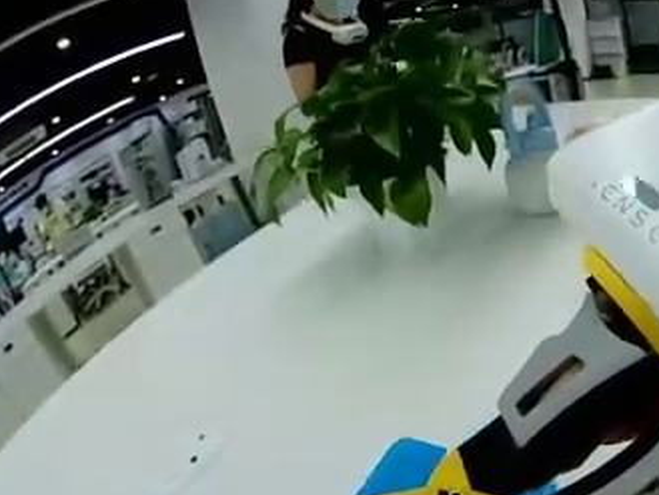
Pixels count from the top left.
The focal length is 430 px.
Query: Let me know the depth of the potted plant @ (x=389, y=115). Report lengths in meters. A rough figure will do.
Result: Approximately 0.51 meters
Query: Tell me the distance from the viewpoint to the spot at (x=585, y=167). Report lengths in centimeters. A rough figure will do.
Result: Approximately 6 centimeters
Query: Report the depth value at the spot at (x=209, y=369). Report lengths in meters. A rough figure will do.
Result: Approximately 0.59 meters
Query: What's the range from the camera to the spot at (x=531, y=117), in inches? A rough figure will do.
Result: Approximately 22 inches
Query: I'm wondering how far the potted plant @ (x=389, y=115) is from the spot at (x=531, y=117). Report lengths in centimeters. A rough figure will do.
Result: Approximately 24 centimeters
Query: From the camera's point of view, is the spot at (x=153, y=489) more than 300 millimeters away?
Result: Yes
